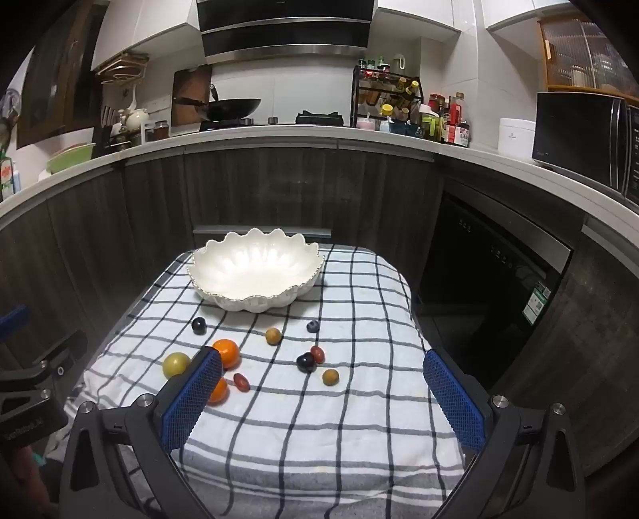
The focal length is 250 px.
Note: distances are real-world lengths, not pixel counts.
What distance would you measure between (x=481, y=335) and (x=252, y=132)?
3.115 ft

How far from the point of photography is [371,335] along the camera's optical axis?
1.324 feet

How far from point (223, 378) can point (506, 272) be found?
608mm

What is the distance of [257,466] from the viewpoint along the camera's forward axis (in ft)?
0.685

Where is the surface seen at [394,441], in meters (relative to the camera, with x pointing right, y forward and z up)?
(0.087, 0.239, -0.201)

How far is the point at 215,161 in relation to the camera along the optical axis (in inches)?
30.90

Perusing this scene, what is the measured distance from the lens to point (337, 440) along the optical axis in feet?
0.804

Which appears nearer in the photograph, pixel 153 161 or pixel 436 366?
pixel 436 366

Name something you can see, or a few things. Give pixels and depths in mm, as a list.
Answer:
- brown-yellow berry [330, 376]: 317 mm
- dark grape [306, 362]: 334 mm
- blueberry [312, 326]: 410 mm

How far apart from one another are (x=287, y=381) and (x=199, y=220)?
839 millimetres

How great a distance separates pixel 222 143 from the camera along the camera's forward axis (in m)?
0.749

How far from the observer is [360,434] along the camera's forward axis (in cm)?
25.1

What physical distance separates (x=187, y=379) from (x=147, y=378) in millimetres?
326

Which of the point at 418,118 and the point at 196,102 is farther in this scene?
the point at 418,118

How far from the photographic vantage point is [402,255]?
3.219ft

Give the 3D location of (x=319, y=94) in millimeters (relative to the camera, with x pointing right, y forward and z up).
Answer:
(-20, 1086, 993)

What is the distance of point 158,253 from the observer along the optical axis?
3.268 feet

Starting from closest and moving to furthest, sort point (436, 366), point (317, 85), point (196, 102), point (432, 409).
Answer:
point (436, 366) → point (432, 409) → point (196, 102) → point (317, 85)
